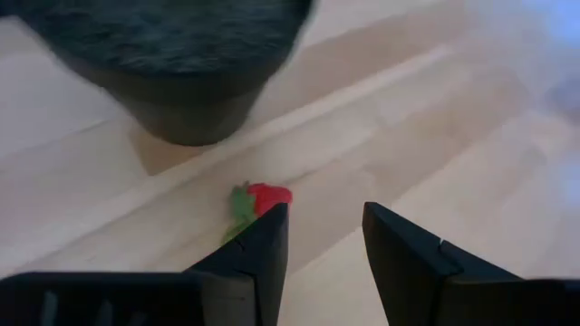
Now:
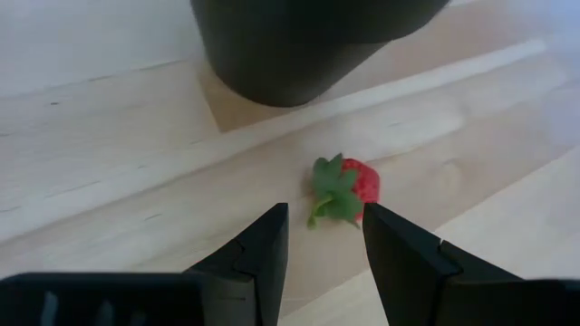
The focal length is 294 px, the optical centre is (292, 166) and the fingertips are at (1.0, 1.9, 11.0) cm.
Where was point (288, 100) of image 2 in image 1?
[205, 140]
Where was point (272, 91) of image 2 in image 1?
[188, 135]
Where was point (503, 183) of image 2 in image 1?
[416, 179]
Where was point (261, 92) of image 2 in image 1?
[181, 137]
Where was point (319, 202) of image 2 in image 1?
[239, 222]
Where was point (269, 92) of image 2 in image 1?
[187, 137]
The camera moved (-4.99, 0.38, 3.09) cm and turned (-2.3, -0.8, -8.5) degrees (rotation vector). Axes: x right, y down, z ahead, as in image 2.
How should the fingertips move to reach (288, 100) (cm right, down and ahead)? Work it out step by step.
Match in image 1: (205, 140)
Lens distortion: small
Without the rotation = (205, 140) rotated by (2.3, 0.8, 8.5) degrees = (215, 116)
Shift in x = 215 - 288 = -73 px
Pixels from centre = 215 - 292 = -77 px
Depth = (focal length × move right - pixels from centre × move ahead) / shift = (294 × (-4.99) - (-77) × 3.09) / (-73) = (-1467.06 - (-237.93)) / (-73) = -1229.13 / (-73) = 16.8 cm
Right of the camera = (x - centre x) × depth / focal length = (288 - 292) × 16.8 / 294 = -0.2 cm
Down from the camera = (y - centre y) × depth / focal length = (100 - 166) × 16.8 / 294 = -3.8 cm
Offset = (right, down, depth) - fingertips = (-0.2, -3.8, 16.8) - (1.0, 1.9, 11.0) = (-1.2, -5.7, 5.8) cm
Between the fingers? no
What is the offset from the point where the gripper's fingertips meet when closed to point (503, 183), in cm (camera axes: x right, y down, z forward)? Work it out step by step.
Match in image 1: (416, 179)
Lens distortion: small
Without the rotation = (416, 179) rotated by (2.3, 0.8, 8.5) degrees = (418, 186)
Shift in x = 418 - 503 = -85 px
Pixels from centre = 418 - 292 = 126 px
Depth = (focal length × move right - pixels from centre × move ahead) / shift = (294 × (-4.99) - 126 × 3.09) / (-85) = (-1467.06 - 389.34) / (-85) = -1856.4 / (-85) = 21.8 cm
Right of the camera ≈ 15.8 cm
Down from the camera ≈ 1.3 cm
Offset = (right, down, depth) - fingertips = (15.8, 1.3, 21.8) - (1.0, 1.9, 11.0) = (14.8, -0.6, 10.8) cm
Between the fingers? no
